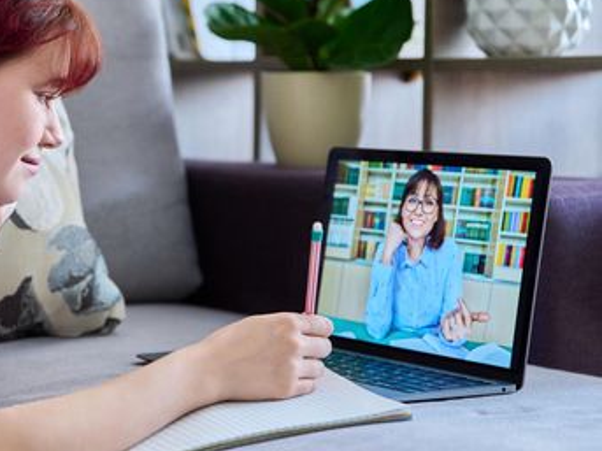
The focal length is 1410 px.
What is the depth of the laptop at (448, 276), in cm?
146.7
